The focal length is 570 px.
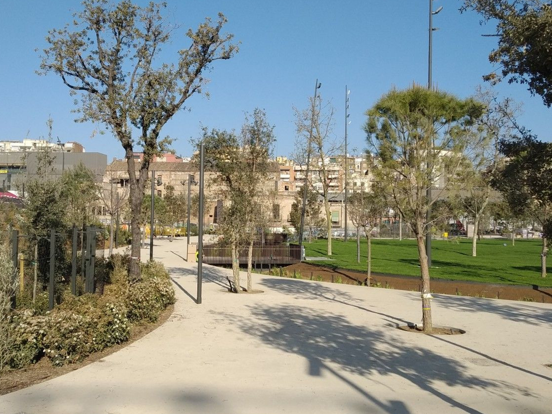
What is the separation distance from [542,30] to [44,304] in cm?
1042

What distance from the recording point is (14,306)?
36.2 ft

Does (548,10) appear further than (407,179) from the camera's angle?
No

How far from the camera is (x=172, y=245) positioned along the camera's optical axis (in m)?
47.1

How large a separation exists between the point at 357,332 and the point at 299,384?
4.52 meters

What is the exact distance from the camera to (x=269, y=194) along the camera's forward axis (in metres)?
20.2

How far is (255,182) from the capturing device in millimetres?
18646

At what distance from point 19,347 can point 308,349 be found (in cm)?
485

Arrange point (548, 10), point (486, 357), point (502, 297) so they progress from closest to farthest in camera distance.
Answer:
point (548, 10) < point (486, 357) < point (502, 297)

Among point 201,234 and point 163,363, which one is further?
point 201,234

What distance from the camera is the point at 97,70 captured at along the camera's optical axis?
15.6m

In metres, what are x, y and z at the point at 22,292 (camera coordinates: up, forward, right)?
(-1.89, 12.28, -5.64)

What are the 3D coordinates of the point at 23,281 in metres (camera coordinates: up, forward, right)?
(-1.85, 13.76, -6.28)

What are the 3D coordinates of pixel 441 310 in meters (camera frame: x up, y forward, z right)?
(-2.81, 15.75, 4.48)

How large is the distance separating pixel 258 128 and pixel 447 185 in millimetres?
8346

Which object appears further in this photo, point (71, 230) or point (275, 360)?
point (71, 230)

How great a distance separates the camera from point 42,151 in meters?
17.4

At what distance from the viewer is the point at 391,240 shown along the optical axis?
68.3 meters

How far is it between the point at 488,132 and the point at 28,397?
11.1 m

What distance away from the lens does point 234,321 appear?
42.5 feet

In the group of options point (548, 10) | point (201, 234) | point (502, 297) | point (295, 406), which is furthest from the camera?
point (502, 297)

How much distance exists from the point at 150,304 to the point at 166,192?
5545 cm

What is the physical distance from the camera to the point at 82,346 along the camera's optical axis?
8670mm
